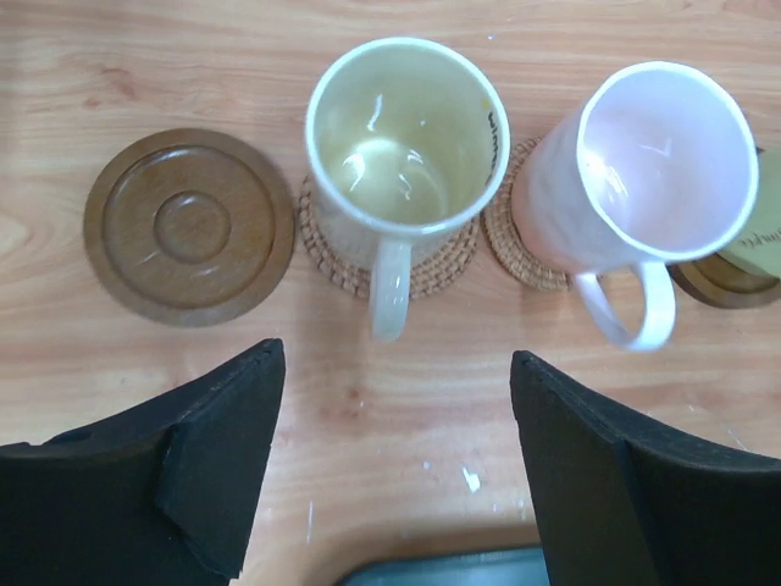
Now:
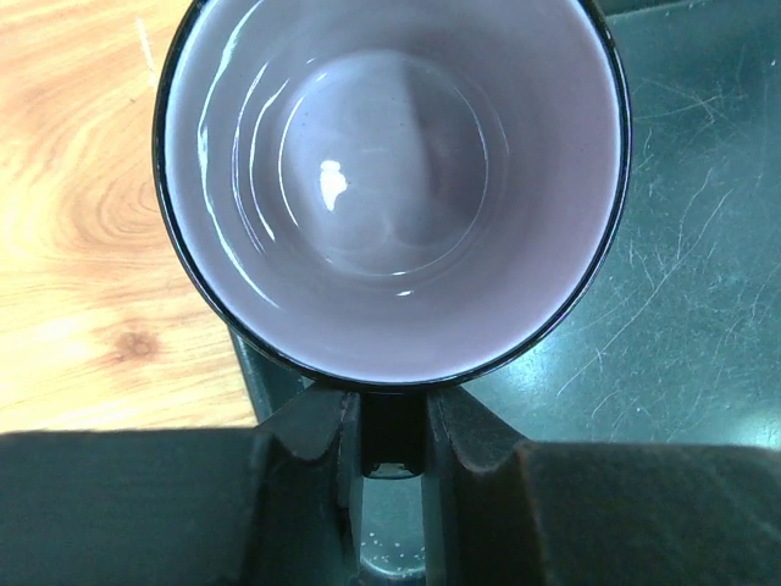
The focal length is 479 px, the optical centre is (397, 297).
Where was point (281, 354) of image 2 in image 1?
moved
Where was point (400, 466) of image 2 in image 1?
moved
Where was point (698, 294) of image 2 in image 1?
out of view
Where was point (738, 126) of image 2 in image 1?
out of view
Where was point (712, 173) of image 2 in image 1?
out of view
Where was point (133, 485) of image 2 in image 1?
on the gripper
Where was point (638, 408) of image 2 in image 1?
out of view
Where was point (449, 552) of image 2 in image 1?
on the gripper
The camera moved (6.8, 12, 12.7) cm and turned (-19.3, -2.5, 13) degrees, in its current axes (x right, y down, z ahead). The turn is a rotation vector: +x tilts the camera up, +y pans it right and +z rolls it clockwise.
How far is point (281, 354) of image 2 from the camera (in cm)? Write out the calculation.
In image 1: it moved, so can't triangulate
Estimated depth ~ 9.6 cm
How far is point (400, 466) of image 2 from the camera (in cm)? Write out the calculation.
In image 1: it moved, so can't triangulate
Estimated depth ~ 11.5 cm
